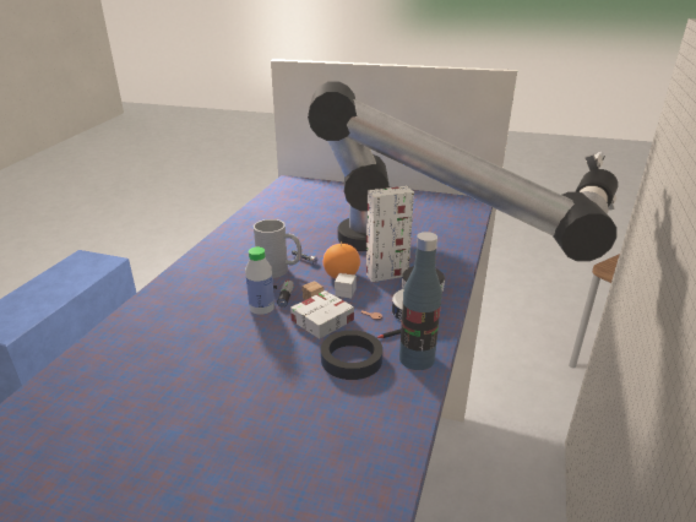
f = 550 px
[INFO] Euclidean distance the bottle at [420, 308] to pixel [333, 349]: 18.8 cm
[INFO] closest between the mug at [275, 245] and the bottle at [420, 308]: the bottle
[INFO] pixel [407, 346] z distance from camera: 88.8 cm
[INFO] measured distance pixel [604, 265] to the mug at [275, 245]: 142.6 cm
[INFO] 3D dist pixel [604, 249] to pixel [407, 346]: 44.7 cm
[INFO] measured depth of pixel [275, 264]: 115.2 cm
[INFO] pixel [604, 265] camera depth: 204.3 cm
[INFO] pixel [514, 201] to pixel [259, 308] dist: 53.3 cm
